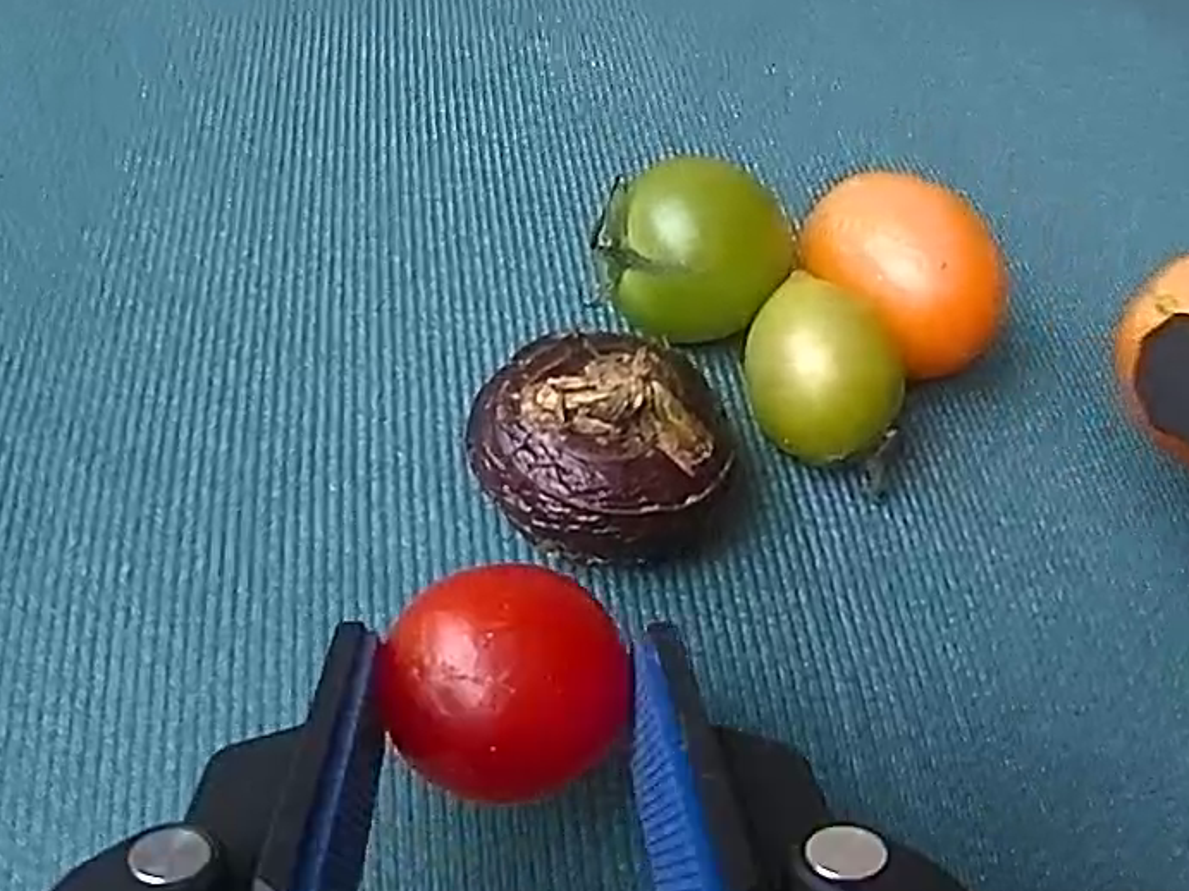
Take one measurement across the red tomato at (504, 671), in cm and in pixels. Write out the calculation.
True size ≈ 2.8 cm
Edges: (499, 564), (511, 803)
Size in pixels = √((511 − 499)² + (803 − 564)²) = 239 px
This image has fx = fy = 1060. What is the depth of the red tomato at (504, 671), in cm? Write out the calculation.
Distance = focal length × true size / size in pixels = 1060 × 2.8 / 239 = 12.4 cm
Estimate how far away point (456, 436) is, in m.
0.179
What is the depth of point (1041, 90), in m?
0.294
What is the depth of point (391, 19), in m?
0.265
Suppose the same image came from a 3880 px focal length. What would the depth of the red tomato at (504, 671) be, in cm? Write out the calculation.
Distance = focal length × true size / size in pixels = 3880 × 2.8 / 239 = 45.5 cm
